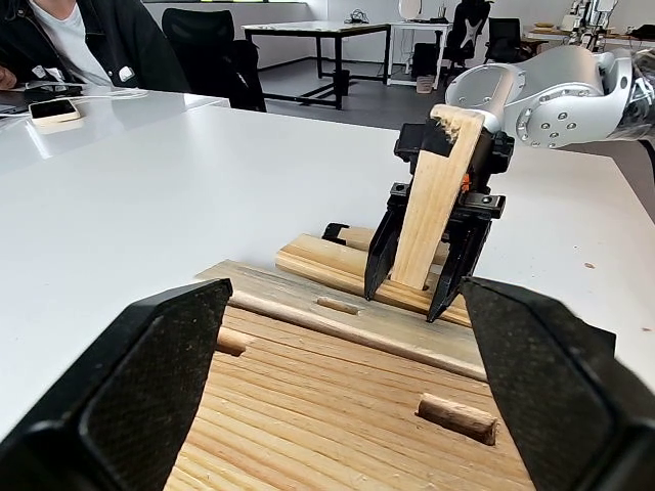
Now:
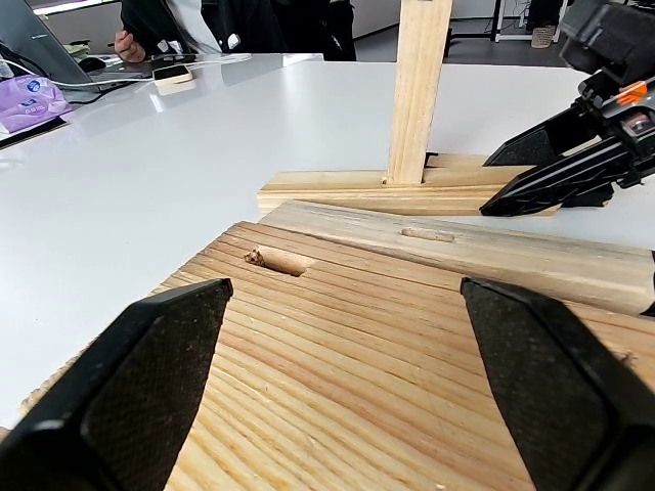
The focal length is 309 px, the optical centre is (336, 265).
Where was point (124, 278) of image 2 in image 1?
[20, 381]
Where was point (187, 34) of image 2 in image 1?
[69, 61]
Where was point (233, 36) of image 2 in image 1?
[126, 69]
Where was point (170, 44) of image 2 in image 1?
[48, 71]
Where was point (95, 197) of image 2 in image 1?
out of view
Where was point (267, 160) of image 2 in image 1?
[179, 222]
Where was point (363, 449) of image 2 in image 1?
out of view
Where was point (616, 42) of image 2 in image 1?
moved
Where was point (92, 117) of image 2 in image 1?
out of view
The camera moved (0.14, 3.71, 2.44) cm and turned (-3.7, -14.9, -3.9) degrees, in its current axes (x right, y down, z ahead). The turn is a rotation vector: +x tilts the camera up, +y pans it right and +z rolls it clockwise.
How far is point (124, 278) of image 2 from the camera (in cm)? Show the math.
In image 1: (20, 381)
Lens distortion: small
Without the rotation = (20, 381) rotated by (3.7, 14.9, 3.9) degrees = (151, 325)
Parallax in y = 325 − 278 = 47 px
Pixels from centre = 325 − 265 = 60 px
Depth = (focal length × move down − pixels from centre × move ahead) ÷ parallax = (309 × 3.71 − 60 × 2.44) ÷ 47 = (1146.39 − 146.4) ÷ 47 = 999.99 ÷ 47 = 21.3 cm
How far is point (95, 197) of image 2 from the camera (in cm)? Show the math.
In image 1: out of view, so can't triangulate
Depth ≈ 30.9 cm
